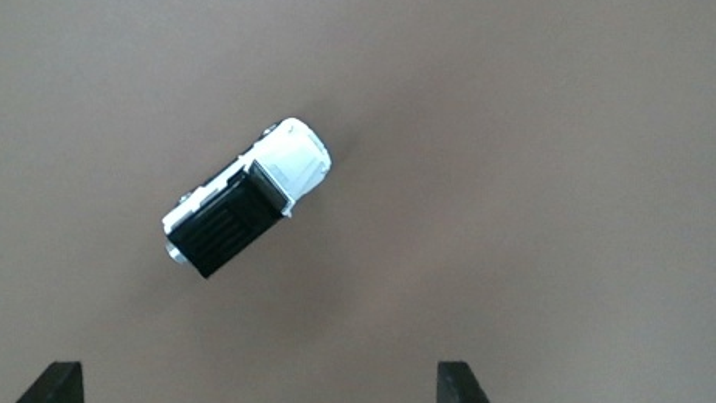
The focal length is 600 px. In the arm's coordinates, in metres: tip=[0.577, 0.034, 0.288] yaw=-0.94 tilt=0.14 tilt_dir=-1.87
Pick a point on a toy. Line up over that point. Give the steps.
Toy: pixel (245, 196)
Where the gripper would land: (251, 158)
Offset right in the picture: about -0.005 m
Offset up in the picture: about -0.022 m
Picture right, in the arm's axes = (cos(yaw), sin(yaw)) = (cos(-0.94), sin(-0.94)) = (0.590, -0.808)
Picture up, in the arm's axes = (-sin(yaw), cos(yaw)) = (0.808, 0.590)
Move = offset right * picture right + offset up * picture up = -0.005 * (0.590, -0.808) + (-0.022) * (0.808, 0.590) = (-0.021, -0.009) m
New position = tip + move = (0.577, 0.034) + (-0.021, -0.009) = (0.556, 0.025) m
Distance to move = sqrt((-0.021)^2 + (-0.009)^2) = 0.023 m
Lined up before moving (within 0.02 m)? 0.023 >= 0.02, so no
